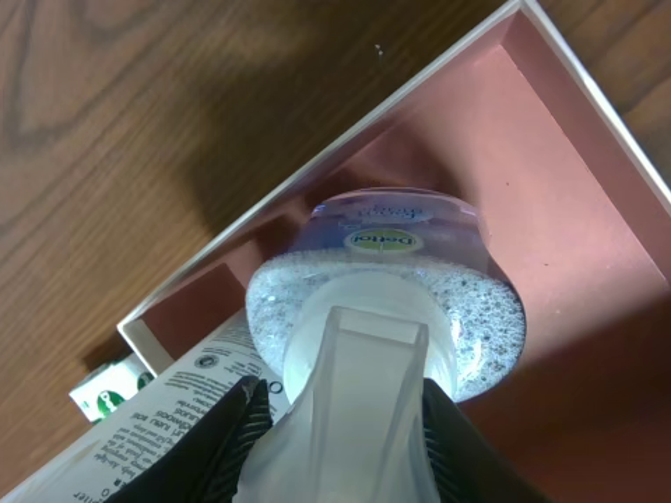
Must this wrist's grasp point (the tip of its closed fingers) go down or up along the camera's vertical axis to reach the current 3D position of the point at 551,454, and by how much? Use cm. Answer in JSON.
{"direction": "down", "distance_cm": 7.5}

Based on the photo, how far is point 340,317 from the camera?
0.317 ft

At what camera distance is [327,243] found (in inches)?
4.77

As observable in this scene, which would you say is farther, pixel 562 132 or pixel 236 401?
pixel 562 132

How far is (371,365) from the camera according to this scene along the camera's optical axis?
8.8cm

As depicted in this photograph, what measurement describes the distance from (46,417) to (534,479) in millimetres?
358

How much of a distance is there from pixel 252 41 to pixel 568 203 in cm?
17.7

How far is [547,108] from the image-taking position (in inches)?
8.03

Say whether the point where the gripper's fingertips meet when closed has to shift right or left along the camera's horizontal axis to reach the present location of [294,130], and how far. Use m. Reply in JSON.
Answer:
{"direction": "left", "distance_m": 0.021}

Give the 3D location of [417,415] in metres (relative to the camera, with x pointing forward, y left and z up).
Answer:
(0.082, -0.015, -0.030)

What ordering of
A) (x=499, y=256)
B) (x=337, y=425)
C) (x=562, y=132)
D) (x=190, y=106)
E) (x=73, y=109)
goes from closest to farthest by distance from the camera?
1. (x=337, y=425)
2. (x=562, y=132)
3. (x=499, y=256)
4. (x=190, y=106)
5. (x=73, y=109)

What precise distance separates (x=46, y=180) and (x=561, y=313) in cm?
32.0

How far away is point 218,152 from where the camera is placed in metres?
0.26

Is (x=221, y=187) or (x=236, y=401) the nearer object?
(x=236, y=401)

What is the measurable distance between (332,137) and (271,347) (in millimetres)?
139

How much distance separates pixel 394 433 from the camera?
0.08 metres

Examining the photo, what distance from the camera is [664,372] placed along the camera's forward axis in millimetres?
221

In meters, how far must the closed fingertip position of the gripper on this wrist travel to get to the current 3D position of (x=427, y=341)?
0.03

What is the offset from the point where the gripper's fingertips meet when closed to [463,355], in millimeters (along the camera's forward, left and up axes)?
(27, -35, 6)

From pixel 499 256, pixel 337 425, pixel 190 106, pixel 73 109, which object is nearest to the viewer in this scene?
pixel 337 425

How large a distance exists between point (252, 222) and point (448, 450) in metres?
0.13

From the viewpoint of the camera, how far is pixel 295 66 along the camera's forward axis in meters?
0.23

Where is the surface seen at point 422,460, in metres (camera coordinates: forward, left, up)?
(0.077, -0.015, -0.035)

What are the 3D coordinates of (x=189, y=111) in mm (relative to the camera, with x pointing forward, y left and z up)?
(254, 82, 79)

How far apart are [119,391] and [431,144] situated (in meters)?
0.24

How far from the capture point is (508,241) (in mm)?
226

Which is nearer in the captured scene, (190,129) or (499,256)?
(499,256)
